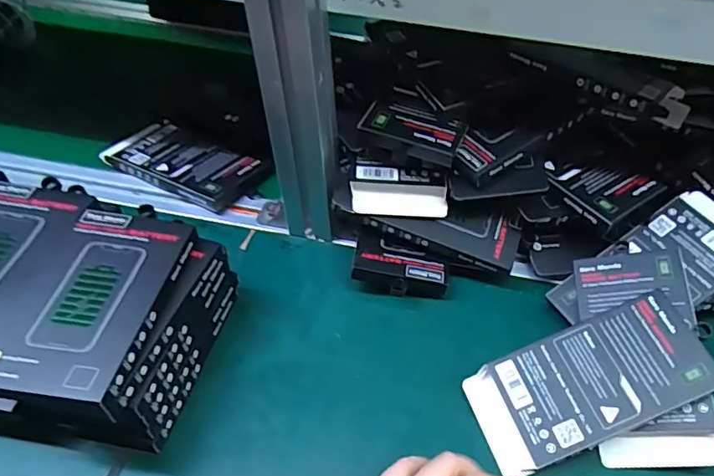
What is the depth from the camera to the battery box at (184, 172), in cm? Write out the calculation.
Edges: (98, 155), (271, 169)
Actual size across the line of sight ≈ 16.9 cm
Size in pixels = √((271 - 98)² + (169 - 155)²) = 174 px
Focal length ≈ 530 px
Depth = focal length × actual size / size in pixels = 530 × 16.9 / 174 = 51.5 cm
